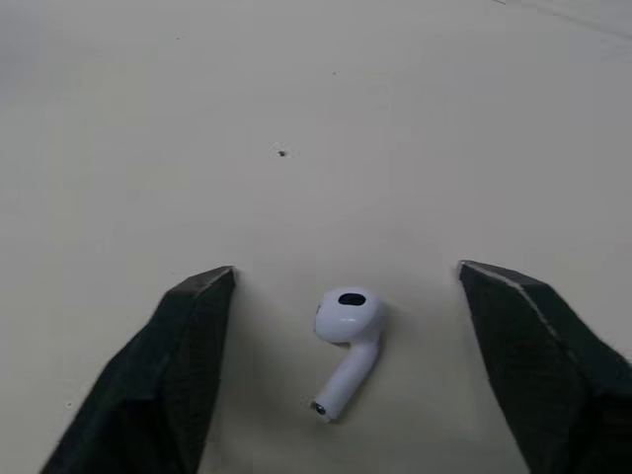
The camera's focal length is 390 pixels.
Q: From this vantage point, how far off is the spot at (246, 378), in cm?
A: 9.1
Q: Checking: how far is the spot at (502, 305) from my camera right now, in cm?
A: 7.8
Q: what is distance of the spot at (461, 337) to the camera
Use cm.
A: 9.6
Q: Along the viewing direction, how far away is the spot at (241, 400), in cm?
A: 8.9
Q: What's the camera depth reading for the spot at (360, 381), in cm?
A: 8.9
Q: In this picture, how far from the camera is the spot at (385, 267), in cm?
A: 10.2
